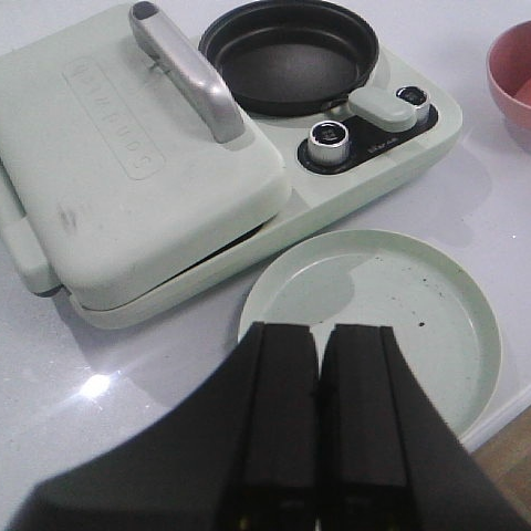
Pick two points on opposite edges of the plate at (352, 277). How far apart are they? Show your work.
Real span ≈ 17.9 cm
Edges: (273, 262), (500, 366)
Apparent span = √((500 - 273)² + (366 - 262)²) = 250 px
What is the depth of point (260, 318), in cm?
40.5
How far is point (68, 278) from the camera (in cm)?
33.2
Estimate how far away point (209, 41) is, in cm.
50.7
